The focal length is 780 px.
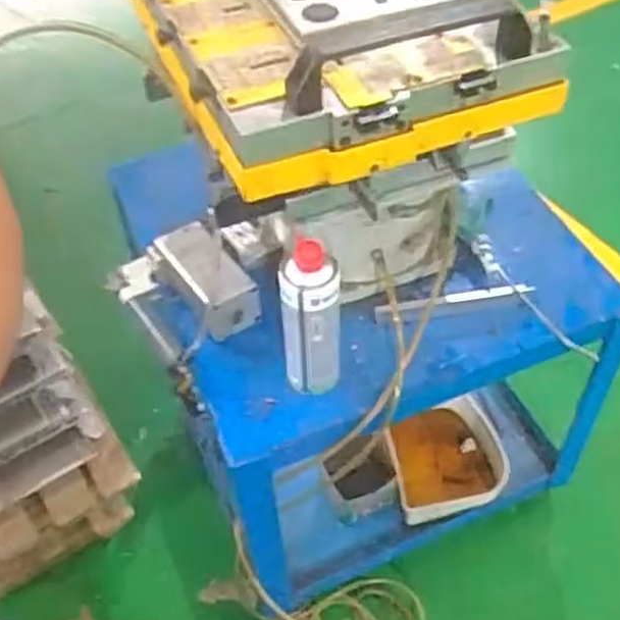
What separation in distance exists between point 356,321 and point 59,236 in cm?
94.9

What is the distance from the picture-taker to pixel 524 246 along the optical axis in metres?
1.084

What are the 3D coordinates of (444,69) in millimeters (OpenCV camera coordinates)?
(132, -235, 764)

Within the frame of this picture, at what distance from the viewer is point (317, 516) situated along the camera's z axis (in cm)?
134.9

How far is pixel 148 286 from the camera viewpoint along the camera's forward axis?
1.050m

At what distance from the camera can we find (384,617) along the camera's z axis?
54.81 inches

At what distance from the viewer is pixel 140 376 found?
1.710 metres

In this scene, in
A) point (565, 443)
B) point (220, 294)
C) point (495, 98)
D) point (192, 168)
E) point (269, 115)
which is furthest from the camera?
point (565, 443)

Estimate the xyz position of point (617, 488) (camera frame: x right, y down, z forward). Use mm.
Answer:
(688, 400, 1681)

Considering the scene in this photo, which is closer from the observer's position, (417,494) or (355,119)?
(355,119)

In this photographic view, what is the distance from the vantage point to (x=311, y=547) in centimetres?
133.3

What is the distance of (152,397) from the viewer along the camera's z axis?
67.83 inches

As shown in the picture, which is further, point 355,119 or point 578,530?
point 578,530

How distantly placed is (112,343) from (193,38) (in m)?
1.021

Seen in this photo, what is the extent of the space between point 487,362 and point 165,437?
963mm

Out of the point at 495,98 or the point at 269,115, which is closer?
the point at 269,115

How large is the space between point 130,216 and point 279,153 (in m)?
0.659

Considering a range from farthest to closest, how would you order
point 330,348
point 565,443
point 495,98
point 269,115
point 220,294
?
point 565,443 > point 220,294 > point 330,348 > point 495,98 > point 269,115

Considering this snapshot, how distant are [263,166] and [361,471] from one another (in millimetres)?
730

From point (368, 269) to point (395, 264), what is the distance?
0.122 ft

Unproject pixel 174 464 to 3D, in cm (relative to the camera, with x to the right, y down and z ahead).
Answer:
(-30.2, 34.9, 177.2)

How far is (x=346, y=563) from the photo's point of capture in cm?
132.0

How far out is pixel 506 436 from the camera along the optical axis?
1.525m
